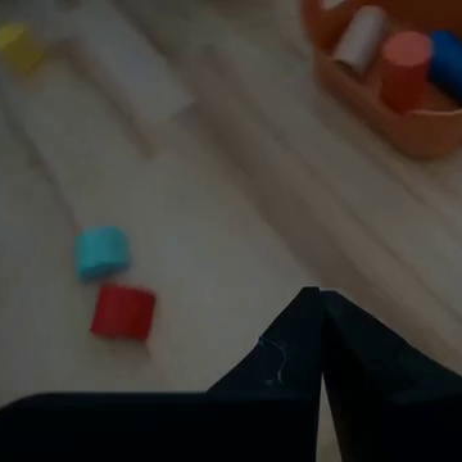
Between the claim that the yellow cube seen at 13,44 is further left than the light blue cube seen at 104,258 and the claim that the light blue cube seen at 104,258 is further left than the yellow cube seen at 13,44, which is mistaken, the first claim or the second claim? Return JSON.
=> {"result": "the second claim"}
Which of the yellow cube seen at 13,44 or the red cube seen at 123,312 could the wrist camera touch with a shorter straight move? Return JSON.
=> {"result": "the red cube"}
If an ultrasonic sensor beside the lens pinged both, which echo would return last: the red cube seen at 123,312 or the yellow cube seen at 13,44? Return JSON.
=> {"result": "the yellow cube"}
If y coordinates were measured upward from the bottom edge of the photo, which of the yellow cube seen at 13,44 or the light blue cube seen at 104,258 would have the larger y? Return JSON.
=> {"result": "the yellow cube"}
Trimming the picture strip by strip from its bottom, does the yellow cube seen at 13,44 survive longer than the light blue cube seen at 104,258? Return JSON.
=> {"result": "yes"}
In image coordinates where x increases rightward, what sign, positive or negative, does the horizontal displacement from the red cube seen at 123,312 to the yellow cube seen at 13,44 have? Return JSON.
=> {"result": "negative"}
